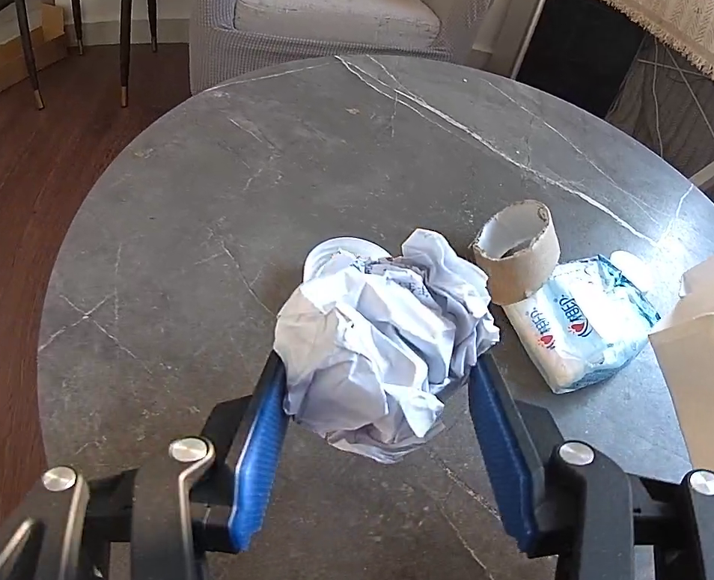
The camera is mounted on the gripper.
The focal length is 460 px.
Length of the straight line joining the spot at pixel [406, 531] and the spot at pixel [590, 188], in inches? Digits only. 10.1
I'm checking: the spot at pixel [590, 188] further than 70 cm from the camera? no
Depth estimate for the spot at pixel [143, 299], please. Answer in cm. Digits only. 17.2
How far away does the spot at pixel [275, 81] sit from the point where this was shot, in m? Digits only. 0.295
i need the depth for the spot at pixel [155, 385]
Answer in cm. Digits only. 15.1
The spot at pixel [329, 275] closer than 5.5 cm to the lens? no
